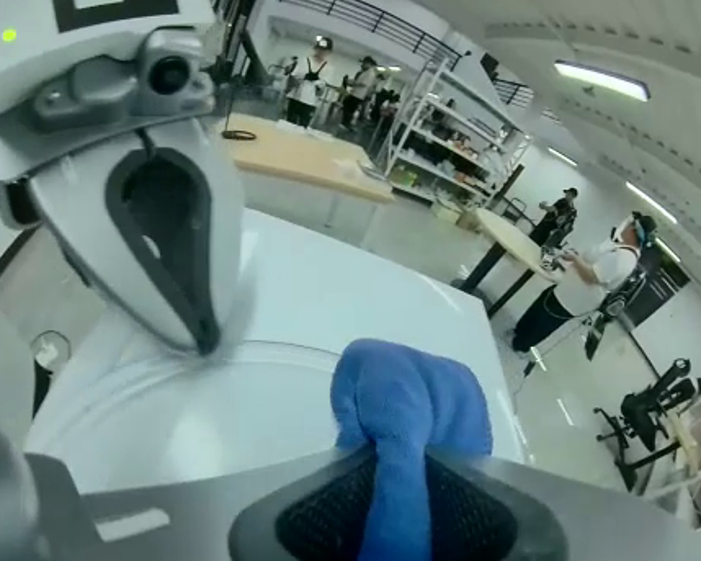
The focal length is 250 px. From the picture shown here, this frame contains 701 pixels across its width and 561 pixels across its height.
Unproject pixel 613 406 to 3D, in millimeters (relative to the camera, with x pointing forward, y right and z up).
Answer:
(1667, 3194, -1450)

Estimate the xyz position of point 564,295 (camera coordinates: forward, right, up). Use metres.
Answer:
(1.352, 1.522, -0.048)

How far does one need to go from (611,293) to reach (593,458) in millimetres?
1542

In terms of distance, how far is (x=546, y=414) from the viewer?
1.415m

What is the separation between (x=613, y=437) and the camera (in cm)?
129.9

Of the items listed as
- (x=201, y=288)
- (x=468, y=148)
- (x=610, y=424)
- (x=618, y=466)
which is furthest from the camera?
(x=468, y=148)

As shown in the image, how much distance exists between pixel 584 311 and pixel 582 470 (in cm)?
135.9

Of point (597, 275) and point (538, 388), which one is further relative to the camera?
point (538, 388)

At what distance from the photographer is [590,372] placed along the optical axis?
203.7 cm

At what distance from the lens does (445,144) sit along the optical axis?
3.137 meters

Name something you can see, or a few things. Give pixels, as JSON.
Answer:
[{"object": "blue cloth", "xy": [406, 404]}]

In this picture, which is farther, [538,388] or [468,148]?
[468,148]

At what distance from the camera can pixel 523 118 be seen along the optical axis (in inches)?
129.85

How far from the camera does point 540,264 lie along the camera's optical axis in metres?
1.568

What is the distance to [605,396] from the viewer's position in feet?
5.778

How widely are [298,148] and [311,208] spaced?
1.068 metres

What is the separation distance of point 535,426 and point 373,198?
197.5 centimetres

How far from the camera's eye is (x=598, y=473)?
99.1 cm
